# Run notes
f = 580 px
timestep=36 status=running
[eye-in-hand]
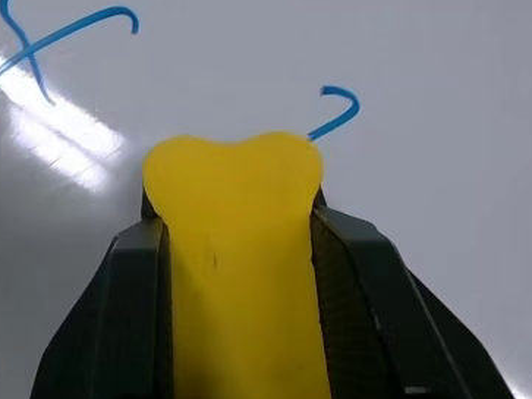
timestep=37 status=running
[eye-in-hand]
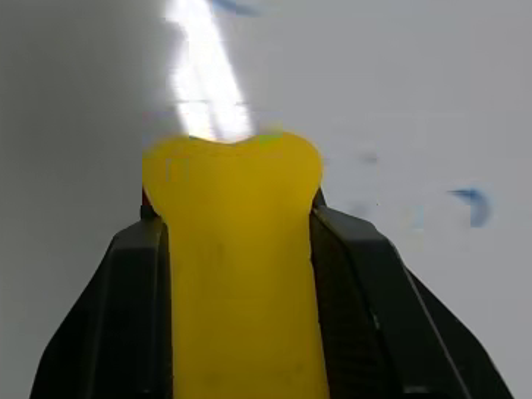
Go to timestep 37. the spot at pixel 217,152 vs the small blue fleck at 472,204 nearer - The spot at pixel 217,152.
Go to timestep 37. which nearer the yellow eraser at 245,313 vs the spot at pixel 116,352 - The spot at pixel 116,352.
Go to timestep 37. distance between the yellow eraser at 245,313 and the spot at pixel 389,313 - 2.3 cm.
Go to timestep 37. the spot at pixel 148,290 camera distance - 7.0 cm.
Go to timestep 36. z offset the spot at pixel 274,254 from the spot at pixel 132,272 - 2.1 cm.
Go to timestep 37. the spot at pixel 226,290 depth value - 8.6 cm.
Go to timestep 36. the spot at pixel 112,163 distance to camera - 12.3 cm.
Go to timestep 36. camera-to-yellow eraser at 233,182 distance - 10.4 cm.
